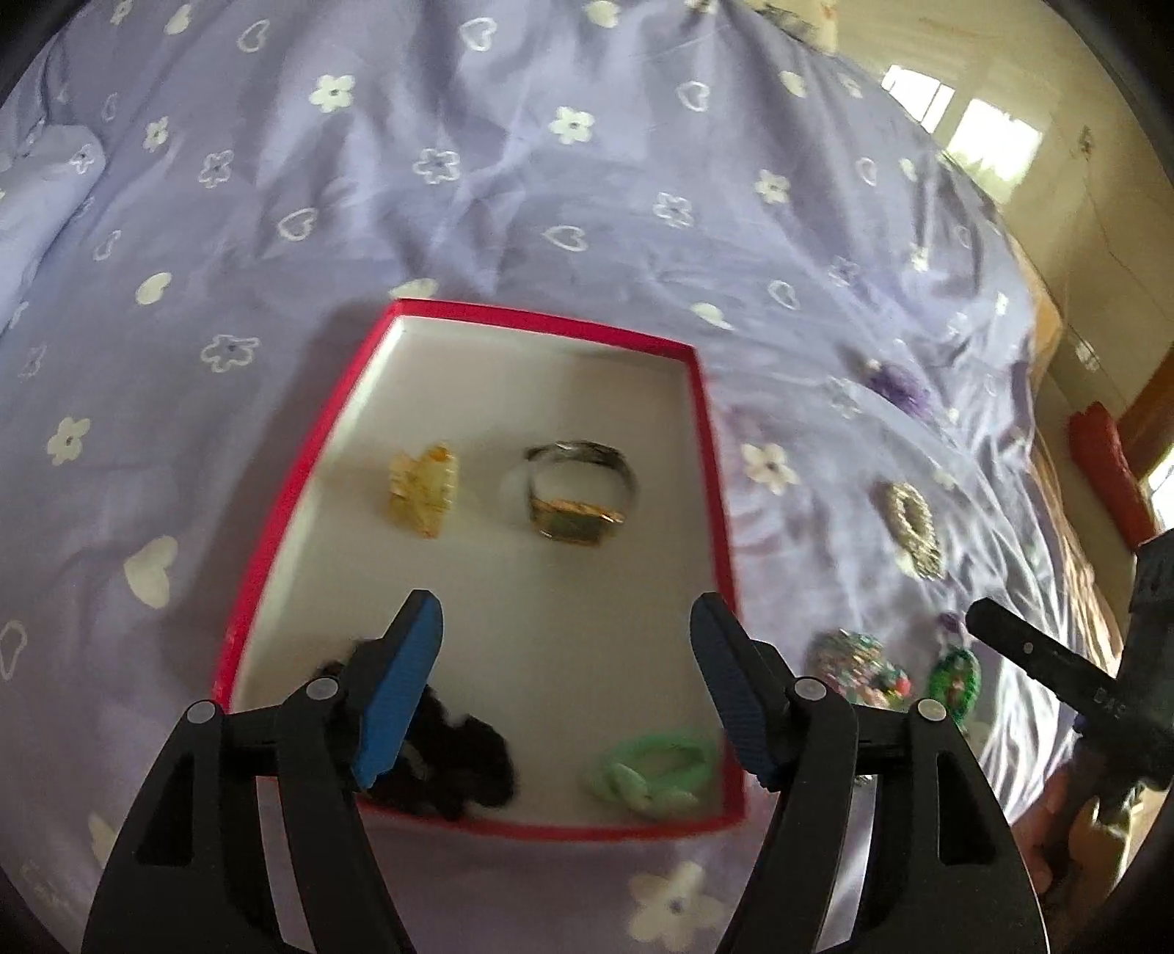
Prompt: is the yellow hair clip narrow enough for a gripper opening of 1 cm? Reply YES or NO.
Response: NO.

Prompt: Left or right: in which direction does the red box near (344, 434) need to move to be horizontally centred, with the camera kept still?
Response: Right.

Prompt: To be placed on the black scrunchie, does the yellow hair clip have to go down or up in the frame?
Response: Down.

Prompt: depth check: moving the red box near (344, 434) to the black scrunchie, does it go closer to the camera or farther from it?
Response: Closer.

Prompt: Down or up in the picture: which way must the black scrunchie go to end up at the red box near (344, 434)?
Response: Up.

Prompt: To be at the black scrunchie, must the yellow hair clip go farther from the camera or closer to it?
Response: Closer.

